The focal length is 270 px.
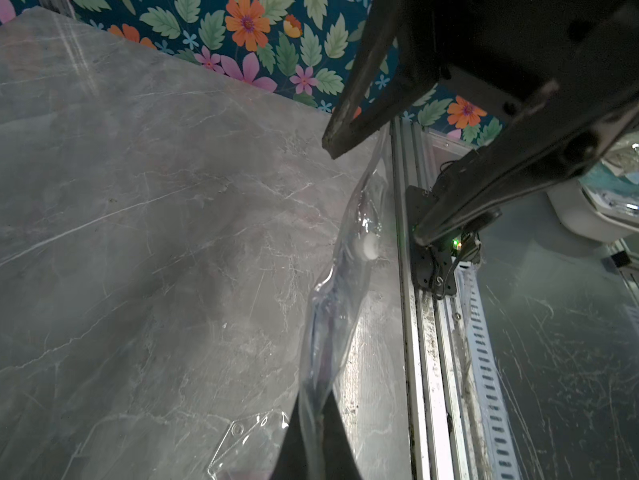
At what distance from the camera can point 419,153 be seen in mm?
595

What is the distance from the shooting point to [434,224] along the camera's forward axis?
0.11 meters

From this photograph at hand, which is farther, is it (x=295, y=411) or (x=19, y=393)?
(x=19, y=393)

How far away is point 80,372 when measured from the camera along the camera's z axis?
0.25 metres

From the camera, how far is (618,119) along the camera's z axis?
0.277 ft

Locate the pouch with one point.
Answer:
(335, 299)

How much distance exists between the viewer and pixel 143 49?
515 mm

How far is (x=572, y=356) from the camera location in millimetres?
423

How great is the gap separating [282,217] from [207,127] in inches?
8.18

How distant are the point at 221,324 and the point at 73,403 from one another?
0.14m

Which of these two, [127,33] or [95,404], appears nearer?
[95,404]

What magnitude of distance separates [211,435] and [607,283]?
750mm

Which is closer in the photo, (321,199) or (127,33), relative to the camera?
(321,199)

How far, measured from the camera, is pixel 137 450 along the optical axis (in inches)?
9.27

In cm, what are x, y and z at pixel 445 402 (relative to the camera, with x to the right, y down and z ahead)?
(15.9, 19.1, 33.6)

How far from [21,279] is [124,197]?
13.0 cm

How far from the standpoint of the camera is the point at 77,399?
0.24 m

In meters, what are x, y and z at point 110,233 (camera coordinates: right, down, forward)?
(-0.253, -0.008, 0.324)
